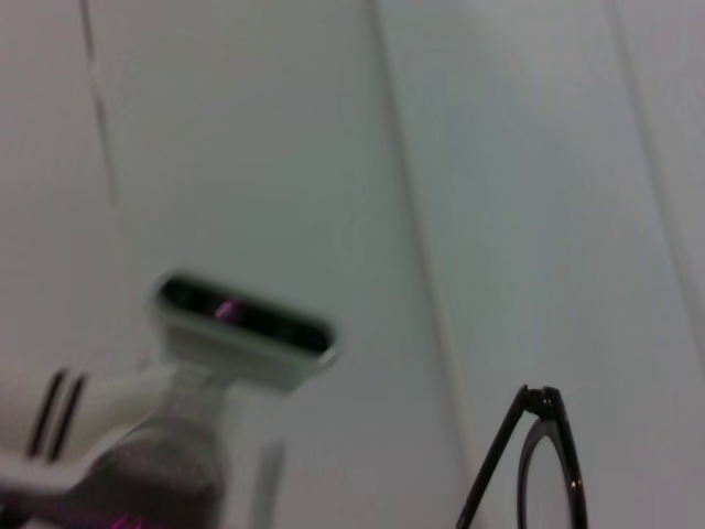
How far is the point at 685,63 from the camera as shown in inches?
18.56

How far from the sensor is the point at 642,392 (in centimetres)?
55.5

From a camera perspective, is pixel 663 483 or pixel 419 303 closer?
pixel 663 483

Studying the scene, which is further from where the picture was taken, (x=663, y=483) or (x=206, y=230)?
(x=206, y=230)

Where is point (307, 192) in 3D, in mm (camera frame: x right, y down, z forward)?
(-65, -92, 828)

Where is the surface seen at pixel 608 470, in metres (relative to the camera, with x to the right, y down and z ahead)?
(0.225, 0.185, 0.610)

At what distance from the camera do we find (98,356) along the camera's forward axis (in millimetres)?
719

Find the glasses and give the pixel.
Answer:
(545, 463)

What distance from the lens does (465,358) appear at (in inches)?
31.84

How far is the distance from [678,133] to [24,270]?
0.63m

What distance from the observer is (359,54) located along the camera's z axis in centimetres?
87.8

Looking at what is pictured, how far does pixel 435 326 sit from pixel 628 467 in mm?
322

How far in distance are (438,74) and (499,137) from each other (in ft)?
0.44

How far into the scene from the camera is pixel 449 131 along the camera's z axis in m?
0.78

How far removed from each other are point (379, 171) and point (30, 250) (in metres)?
0.42

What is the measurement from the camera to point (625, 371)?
57.1 cm

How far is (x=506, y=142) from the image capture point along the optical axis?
68.4cm
